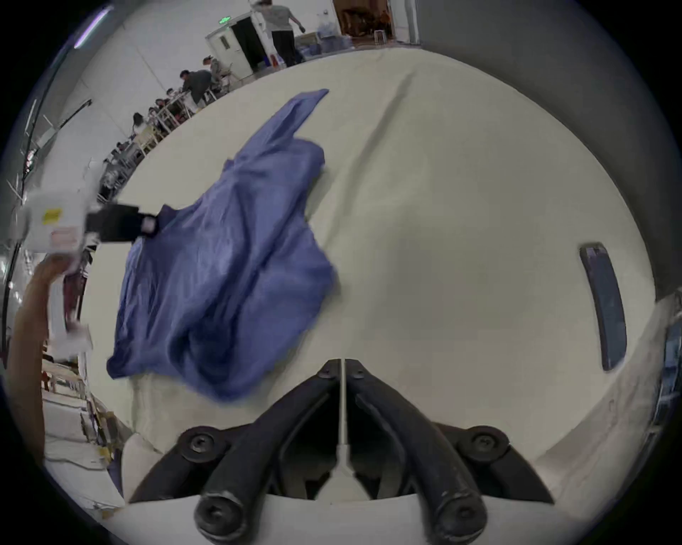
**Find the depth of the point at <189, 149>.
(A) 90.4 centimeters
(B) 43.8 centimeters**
(B) 43.8 centimeters

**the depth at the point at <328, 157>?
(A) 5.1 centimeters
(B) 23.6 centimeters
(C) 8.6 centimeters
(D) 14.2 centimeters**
(B) 23.6 centimeters

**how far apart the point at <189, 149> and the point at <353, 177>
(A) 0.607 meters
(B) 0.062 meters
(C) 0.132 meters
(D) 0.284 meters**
(A) 0.607 meters

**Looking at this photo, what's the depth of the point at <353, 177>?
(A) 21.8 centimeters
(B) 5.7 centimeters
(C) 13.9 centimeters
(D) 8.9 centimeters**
(A) 21.8 centimeters

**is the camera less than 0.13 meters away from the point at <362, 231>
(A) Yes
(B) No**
(B) No

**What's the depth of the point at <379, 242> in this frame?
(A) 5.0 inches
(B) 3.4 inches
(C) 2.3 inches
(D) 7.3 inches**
(D) 7.3 inches

